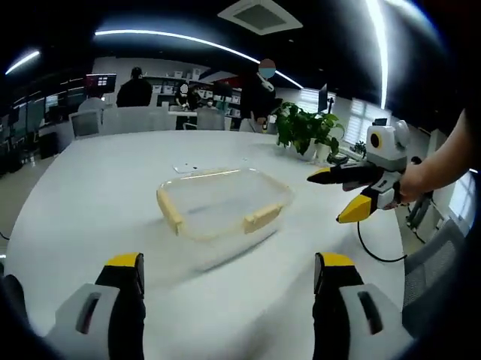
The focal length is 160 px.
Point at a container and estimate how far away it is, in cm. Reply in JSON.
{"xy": [221, 211], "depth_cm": 27.4}
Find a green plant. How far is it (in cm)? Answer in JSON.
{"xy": [299, 127], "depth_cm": 66.5}
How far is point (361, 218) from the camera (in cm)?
14.3
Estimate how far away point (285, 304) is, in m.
0.131
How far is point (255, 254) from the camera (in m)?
0.198
